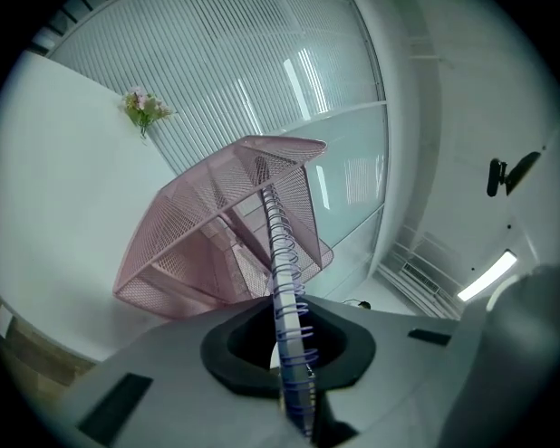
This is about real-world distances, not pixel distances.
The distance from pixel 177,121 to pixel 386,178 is 1.8 metres.
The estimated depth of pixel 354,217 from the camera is 1.2 metres.
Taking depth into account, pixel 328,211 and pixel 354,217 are 0.4 metres apart.
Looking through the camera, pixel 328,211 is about 1.0 metres away.
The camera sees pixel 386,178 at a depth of 1.2 metres.
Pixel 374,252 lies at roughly 2.0 metres from the camera.
